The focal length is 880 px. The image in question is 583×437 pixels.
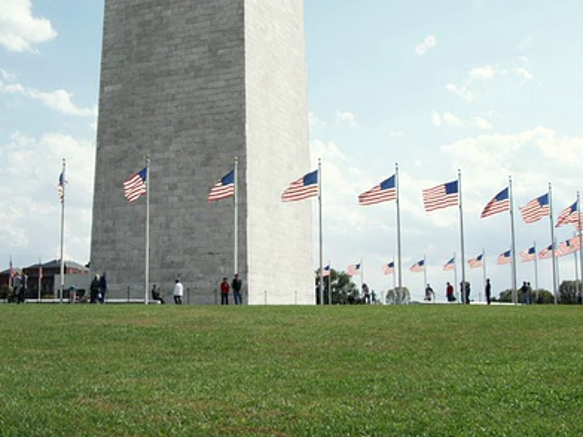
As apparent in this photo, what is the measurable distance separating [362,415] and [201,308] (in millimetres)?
19103

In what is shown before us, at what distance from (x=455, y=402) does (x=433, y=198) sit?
28.8 metres

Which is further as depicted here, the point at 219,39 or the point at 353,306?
the point at 219,39

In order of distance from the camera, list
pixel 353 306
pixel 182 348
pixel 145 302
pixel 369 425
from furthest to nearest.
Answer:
pixel 145 302 → pixel 353 306 → pixel 182 348 → pixel 369 425

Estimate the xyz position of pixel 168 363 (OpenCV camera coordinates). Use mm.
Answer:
(-2284, 2701, 16386)

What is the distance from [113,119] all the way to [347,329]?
28.0 m

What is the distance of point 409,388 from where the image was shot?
1357 cm

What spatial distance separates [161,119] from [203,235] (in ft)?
21.9

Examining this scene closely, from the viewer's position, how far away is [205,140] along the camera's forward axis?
4427cm

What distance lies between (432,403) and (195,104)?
112ft

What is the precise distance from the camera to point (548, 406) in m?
12.4

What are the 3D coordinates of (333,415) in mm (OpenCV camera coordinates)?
(543, 2553, 11587)

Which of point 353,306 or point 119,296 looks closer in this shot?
point 353,306

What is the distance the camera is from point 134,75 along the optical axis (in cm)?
4630

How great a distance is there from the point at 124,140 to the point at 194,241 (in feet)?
23.3

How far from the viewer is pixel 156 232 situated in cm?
4443

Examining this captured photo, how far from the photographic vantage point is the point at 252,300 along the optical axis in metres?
42.4

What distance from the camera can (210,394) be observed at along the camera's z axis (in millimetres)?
13015

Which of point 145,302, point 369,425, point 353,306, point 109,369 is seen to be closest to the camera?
point 369,425

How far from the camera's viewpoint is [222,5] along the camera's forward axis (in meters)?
44.7

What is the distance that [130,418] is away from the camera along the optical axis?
11.4 metres

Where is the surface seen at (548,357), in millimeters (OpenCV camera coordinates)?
(4833, 2627, 17227)

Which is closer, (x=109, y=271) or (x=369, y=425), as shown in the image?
(x=369, y=425)
